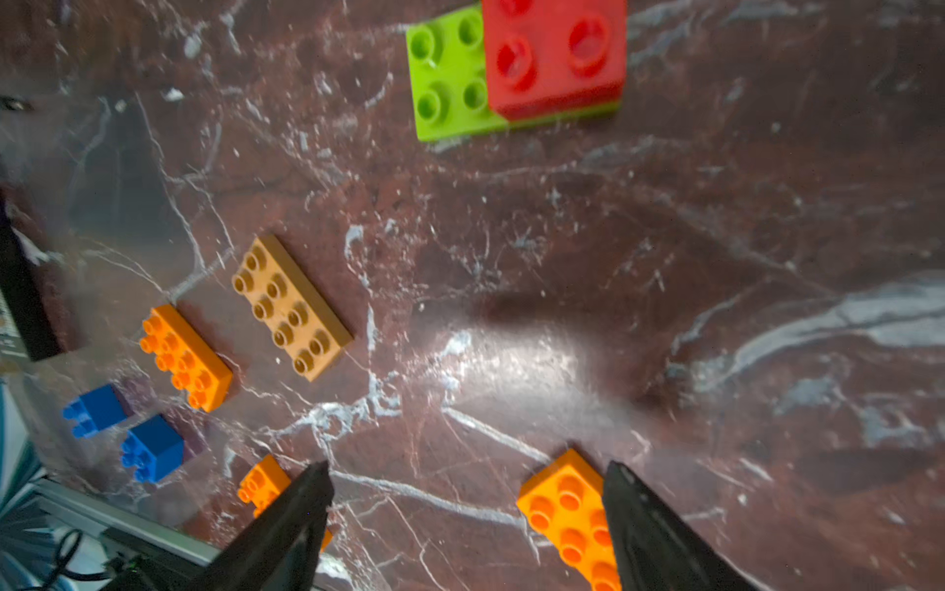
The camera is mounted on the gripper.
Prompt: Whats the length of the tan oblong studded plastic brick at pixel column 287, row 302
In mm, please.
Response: Judging from the image, the tan oblong studded plastic brick at pixel column 287, row 302 is about 63 millimetres long.

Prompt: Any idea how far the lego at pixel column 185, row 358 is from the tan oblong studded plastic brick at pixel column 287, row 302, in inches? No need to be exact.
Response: Straight-line distance, the lego at pixel column 185, row 358 to the tan oblong studded plastic brick at pixel column 287, row 302: 4 inches.

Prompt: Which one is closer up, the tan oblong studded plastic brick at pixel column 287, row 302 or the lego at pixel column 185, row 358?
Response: Comparing the tan oblong studded plastic brick at pixel column 287, row 302 and the lego at pixel column 185, row 358, the smaller distance from the camera belongs to the tan oblong studded plastic brick.

